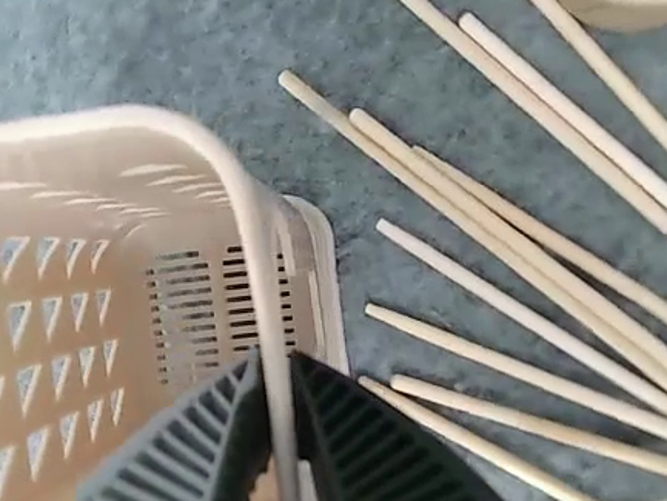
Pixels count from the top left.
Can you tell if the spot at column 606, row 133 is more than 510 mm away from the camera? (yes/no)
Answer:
no
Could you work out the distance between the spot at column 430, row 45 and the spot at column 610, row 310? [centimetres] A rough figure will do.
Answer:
It comes to 11 cm.
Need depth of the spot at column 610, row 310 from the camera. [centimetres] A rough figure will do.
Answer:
It's about 23 cm away.
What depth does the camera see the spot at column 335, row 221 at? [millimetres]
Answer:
259 mm, roughly.
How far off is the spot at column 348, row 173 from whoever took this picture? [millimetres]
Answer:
Roughly 257 mm from the viewpoint.
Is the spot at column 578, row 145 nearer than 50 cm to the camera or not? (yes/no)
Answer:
yes
